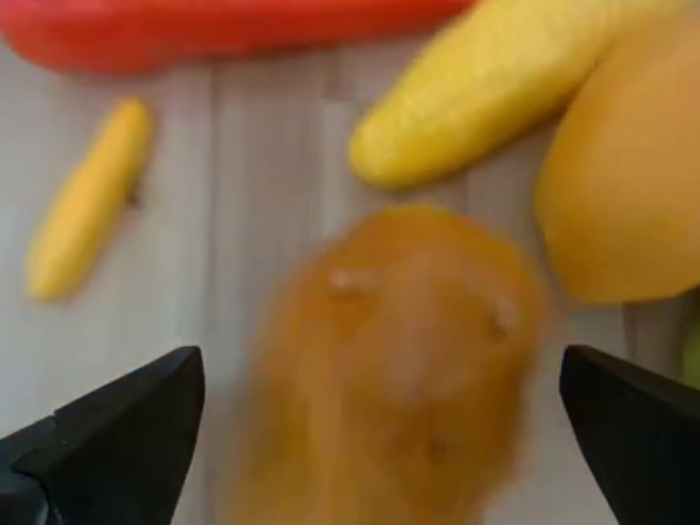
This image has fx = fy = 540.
Input: How far is pixel (197,400) from where the picture was taken? Tell me briefly.
Output: Somewhere near 0.102 meters.
Input: hey which is further back, pixel (419,325) or pixel (44,392)
Answer in a sentence.
Output: That's pixel (44,392).
Input: quick check: pixel (520,474) or pixel (464,249) closer to cam? Tell me briefly.
Output: Pixel (464,249), by the look of it.
